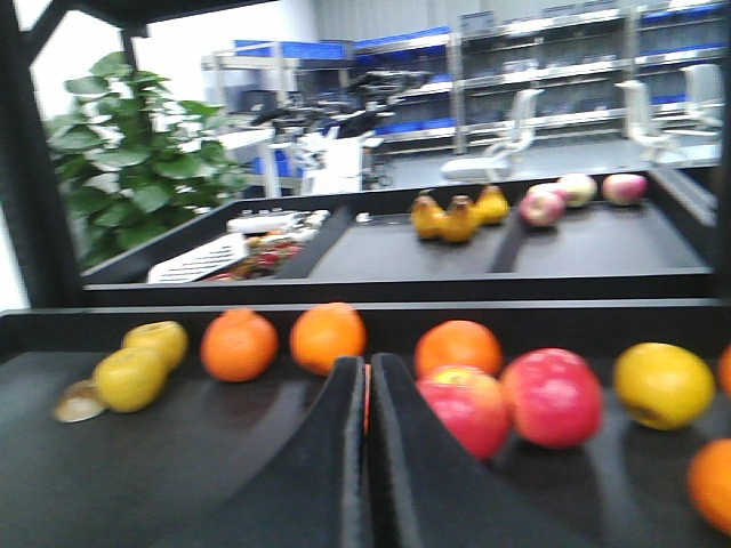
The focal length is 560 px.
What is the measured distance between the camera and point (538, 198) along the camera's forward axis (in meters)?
1.232

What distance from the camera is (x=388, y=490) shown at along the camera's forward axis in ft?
0.261

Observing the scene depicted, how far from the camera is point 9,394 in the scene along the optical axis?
79.2 centimetres

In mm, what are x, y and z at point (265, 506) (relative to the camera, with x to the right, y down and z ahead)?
(-12, 29, 66)

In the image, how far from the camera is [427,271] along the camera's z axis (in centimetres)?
108.5

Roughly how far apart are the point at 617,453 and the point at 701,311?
23.5 centimetres

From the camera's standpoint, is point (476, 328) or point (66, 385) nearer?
point (476, 328)

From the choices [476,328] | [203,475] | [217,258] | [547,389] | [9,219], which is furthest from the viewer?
[217,258]

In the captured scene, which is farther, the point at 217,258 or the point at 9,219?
the point at 217,258

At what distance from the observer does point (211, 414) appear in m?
0.680

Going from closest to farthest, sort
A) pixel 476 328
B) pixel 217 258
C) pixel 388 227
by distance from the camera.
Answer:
pixel 476 328
pixel 217 258
pixel 388 227

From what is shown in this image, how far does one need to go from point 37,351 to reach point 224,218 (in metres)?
0.715

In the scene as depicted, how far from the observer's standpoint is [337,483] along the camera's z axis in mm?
72

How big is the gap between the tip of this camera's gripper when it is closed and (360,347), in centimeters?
60.7

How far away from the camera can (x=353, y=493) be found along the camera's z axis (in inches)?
2.81

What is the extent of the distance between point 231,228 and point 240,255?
1.022ft

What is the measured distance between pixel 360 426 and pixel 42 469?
2.177 feet

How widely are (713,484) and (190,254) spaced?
43.40 inches

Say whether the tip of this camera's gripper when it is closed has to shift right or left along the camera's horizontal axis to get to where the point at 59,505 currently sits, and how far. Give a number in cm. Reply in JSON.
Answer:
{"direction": "left", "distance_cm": 30.2}

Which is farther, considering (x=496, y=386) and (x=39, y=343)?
(x=39, y=343)

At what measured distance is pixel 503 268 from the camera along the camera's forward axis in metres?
1.015

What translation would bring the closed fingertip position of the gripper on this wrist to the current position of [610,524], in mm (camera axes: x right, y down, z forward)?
(190, 183, 333)

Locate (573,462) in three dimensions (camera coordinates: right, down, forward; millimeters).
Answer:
(187, 190, 525)

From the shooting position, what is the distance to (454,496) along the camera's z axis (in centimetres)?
6.9

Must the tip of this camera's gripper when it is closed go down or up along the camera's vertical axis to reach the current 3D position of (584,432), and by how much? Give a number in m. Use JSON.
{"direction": "down", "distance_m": 0.127}

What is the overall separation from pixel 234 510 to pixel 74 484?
0.626 m

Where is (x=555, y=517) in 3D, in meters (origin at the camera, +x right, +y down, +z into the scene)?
(0.151, 0.213, 0.465)
